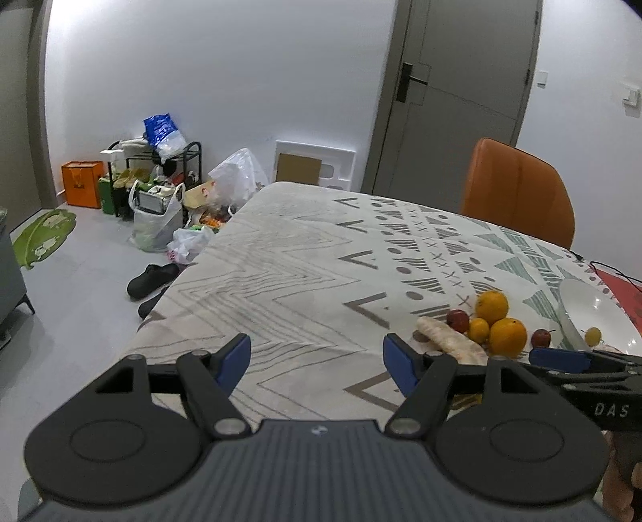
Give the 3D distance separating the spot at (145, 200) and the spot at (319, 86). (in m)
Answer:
1.14 metres
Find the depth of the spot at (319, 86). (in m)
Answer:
1.41 metres
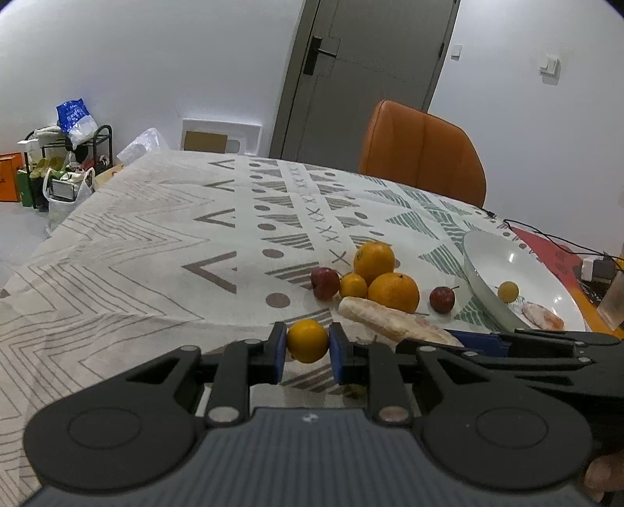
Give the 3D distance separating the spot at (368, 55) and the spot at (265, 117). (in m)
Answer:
0.70 metres
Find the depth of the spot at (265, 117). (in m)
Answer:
1.48 metres
